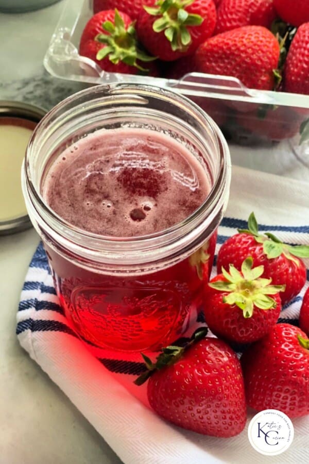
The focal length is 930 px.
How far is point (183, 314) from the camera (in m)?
0.38
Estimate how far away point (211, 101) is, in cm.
43.3
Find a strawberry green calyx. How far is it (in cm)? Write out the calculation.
Location: (169, 355)
Edges: (134, 381), (207, 329)
Size in pixels = sqrt((207 - 134)**2 + (381 - 329)**2) = 90 px
True size ~ 3.4 cm
Depth = focal length * true size / size in pixels = 930 * 3.4 / 90 = 35.1 cm
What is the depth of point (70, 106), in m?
0.37
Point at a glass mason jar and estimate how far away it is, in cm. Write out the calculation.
Location: (126, 265)
Edges: (124, 83), (133, 349)
Size in pixels = sqrt((133 - 124)**2 + (349 - 83)**2) = 266 px
True size ~ 10.3 cm
Depth = focal length * true size / size in pixels = 930 * 10.3 / 266 = 36.0 cm
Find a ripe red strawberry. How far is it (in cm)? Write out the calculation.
Location: (198, 387)
Edges: (143, 357), (244, 419)
Size in pixels = sqrt((244 - 143)**2 + (419 - 357)**2) = 119 px
True size ~ 4.5 cm
Depth = focal length * true size / size in pixels = 930 * 4.5 / 119 = 35.2 cm
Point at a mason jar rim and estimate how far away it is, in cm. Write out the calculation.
Location: (124, 244)
Edges: (25, 196), (229, 172)
Size in pixels = sqrt((229 - 25)**2 + (196 - 172)**2) = 205 px
True size ~ 7.4 cm
Depth = focal length * true size / size in pixels = 930 * 7.4 / 205 = 33.6 cm
